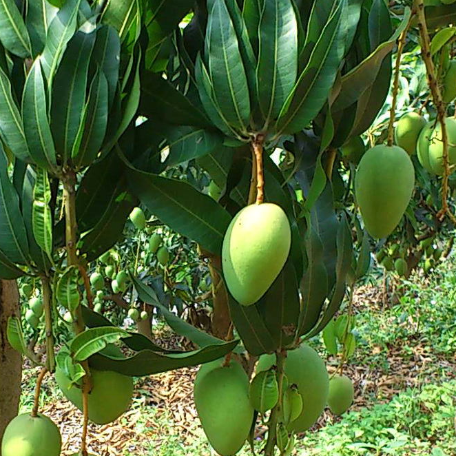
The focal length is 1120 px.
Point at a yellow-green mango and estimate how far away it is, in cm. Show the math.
Pixel: (255, 251)
Edges: (240, 302), (268, 204)
Size in pixels = √((268 − 240)² + (302 − 204)²) = 102 px
True size ≈ 10.5 cm
Distance from the camera = focal length × true size / size in pixels = 1120 × 10.5 / 102 = 115.3 cm
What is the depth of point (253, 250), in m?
1.140
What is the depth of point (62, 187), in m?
1.233
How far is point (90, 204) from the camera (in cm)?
127.7
